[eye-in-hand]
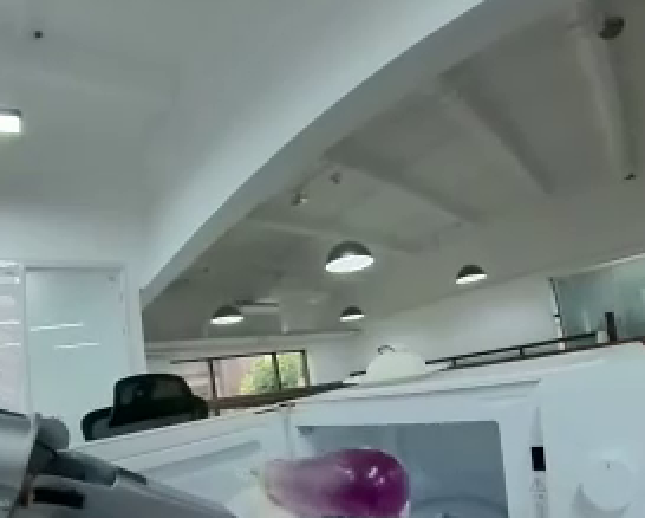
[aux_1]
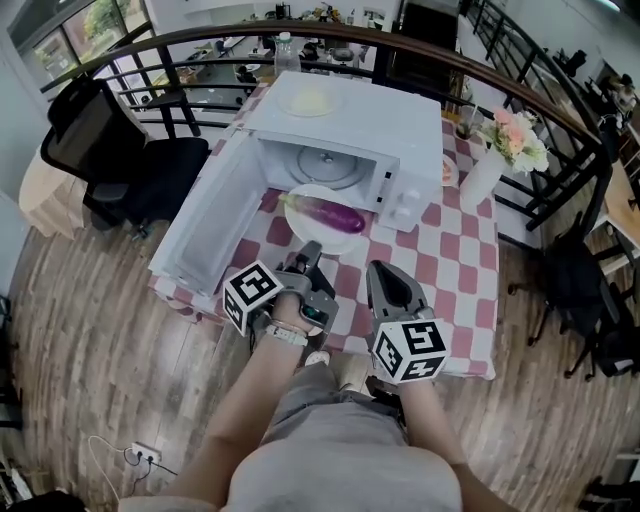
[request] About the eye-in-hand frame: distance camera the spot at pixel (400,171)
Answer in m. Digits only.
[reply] 4.22
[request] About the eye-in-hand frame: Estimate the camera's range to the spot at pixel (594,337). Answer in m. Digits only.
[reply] 4.42
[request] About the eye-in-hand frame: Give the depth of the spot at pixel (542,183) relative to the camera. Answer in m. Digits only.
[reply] 4.33
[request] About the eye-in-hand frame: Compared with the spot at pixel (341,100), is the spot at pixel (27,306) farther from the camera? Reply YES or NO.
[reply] YES.
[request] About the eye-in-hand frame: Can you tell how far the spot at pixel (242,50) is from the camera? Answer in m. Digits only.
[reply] 2.35
